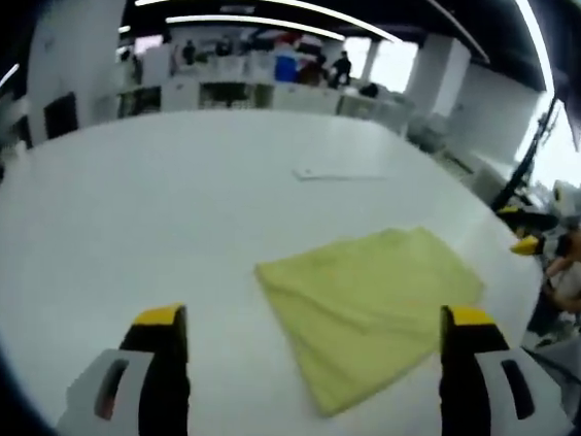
the white table @ 160,202 distance from lens: 0.360 meters
front-most of the yellow garment @ 372,305, the strip @ 335,172: The yellow garment
depth at pixel 144,211: 0.334 meters
farther object (pixel 234,321 | pixel 312,403): Pixel 234,321
measured depth of pixel 475,199: 0.631 meters
